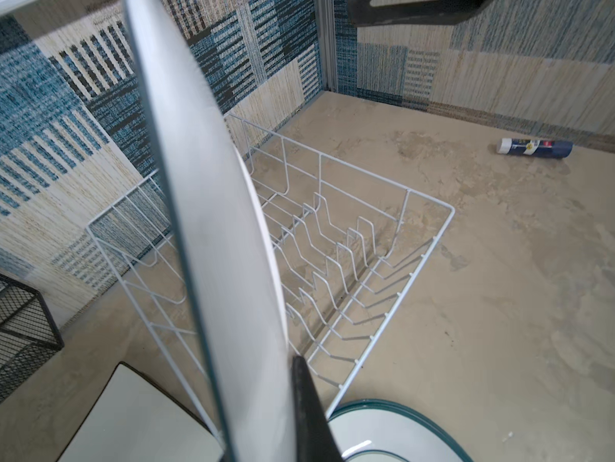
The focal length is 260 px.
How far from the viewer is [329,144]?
23.53 inches

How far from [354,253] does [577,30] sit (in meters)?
0.484

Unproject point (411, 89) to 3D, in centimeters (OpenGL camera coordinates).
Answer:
(25.4, 32.9, -65.5)

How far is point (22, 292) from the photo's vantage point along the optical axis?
356 mm

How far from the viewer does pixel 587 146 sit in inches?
21.21

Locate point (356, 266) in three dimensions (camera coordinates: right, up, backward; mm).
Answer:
(76, -52, -422)

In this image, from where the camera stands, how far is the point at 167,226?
0.537 metres

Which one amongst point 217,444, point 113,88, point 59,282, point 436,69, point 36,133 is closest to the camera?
point 217,444

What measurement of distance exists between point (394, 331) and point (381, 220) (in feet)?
0.578

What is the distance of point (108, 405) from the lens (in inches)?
12.32

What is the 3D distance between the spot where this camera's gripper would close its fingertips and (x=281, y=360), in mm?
37

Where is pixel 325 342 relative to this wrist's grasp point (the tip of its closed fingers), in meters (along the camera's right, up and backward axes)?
(0.032, -0.095, -0.270)

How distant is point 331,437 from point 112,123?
1.669 feet

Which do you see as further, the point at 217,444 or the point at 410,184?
the point at 410,184

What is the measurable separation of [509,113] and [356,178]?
0.352m

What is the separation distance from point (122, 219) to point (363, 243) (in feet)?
1.455

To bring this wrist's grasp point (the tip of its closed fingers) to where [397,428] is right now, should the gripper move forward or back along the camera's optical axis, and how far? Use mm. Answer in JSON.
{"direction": "forward", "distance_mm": 197}

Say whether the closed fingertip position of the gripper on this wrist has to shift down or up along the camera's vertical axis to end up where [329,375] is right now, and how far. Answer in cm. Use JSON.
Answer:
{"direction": "down", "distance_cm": 12.6}

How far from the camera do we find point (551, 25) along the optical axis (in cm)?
45.5

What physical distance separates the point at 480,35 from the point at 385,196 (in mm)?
342

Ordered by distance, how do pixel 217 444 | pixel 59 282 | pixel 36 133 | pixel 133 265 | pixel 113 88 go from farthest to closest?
1. pixel 133 265
2. pixel 59 282
3. pixel 113 88
4. pixel 36 133
5. pixel 217 444

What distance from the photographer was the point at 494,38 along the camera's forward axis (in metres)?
0.504

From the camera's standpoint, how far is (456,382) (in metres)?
0.326

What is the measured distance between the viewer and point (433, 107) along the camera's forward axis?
0.656 metres

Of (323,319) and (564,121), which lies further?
(564,121)

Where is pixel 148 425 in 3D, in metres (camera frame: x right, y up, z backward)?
(-0.192, -0.218, -0.300)

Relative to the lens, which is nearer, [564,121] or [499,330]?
[499,330]
